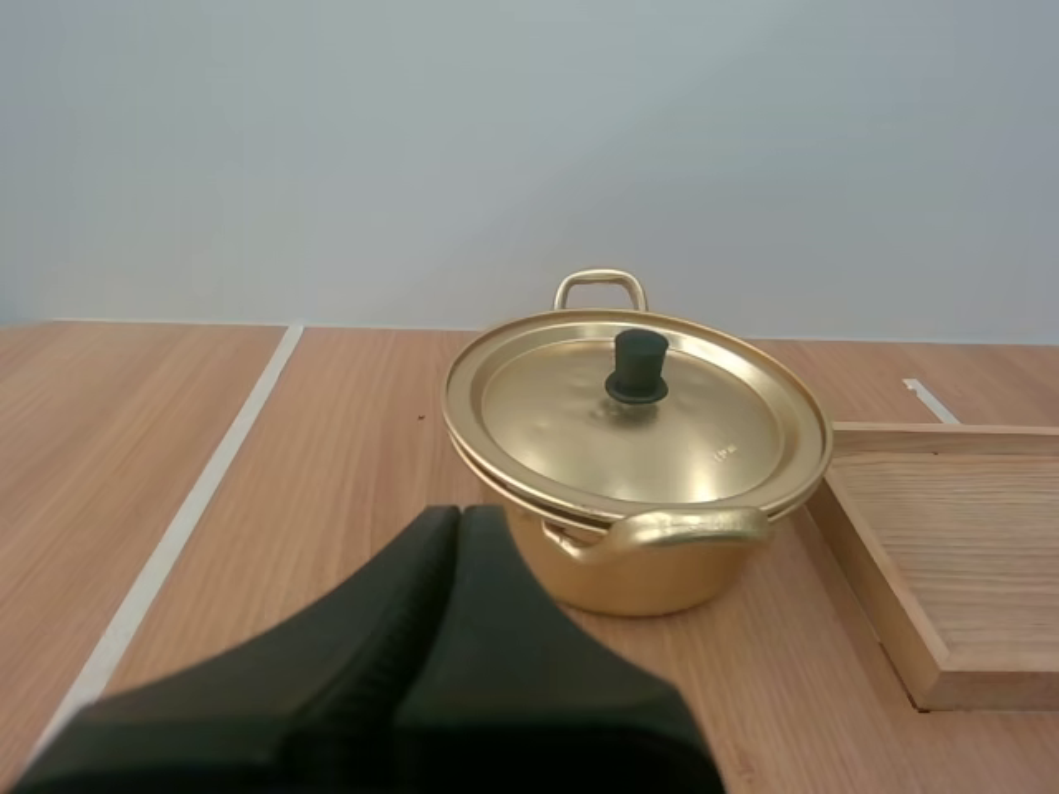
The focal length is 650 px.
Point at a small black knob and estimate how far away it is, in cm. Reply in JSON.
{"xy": [634, 384], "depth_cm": 27.4}
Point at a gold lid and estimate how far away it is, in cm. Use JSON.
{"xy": [733, 430], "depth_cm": 26.9}
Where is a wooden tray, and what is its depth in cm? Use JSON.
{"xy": [935, 516], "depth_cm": 32.5}
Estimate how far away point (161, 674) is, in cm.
24.0
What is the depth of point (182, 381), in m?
0.41
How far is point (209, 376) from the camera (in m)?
0.42
